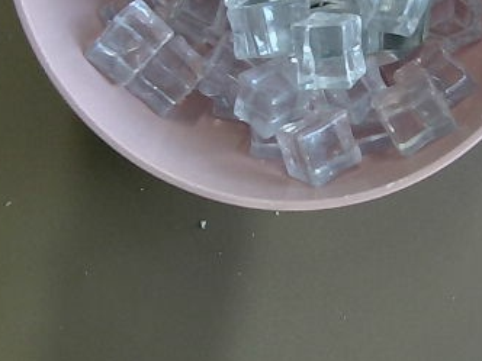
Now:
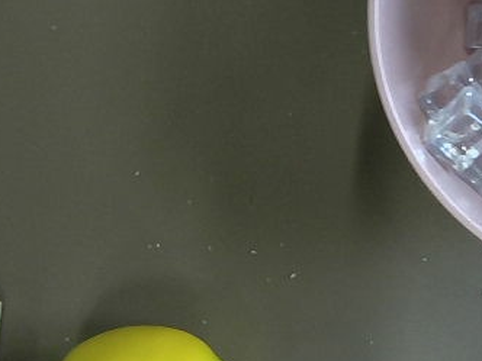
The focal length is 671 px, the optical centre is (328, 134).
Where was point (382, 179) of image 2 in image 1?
hidden
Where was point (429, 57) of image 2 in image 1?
out of view
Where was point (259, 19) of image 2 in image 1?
out of view
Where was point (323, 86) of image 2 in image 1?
hidden
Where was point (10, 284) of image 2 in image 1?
out of view
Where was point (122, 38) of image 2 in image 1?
out of view
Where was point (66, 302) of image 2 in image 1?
out of view
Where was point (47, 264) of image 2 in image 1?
out of view
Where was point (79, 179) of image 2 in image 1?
out of view
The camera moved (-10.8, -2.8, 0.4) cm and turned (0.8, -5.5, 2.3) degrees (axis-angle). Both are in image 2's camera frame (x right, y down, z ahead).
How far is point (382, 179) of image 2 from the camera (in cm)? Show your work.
Match in image 1: hidden, so can't triangulate
Depth ≈ 34.2 cm
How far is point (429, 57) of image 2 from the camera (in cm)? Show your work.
Match in image 1: out of view, so can't triangulate
Depth ≈ 30.0 cm
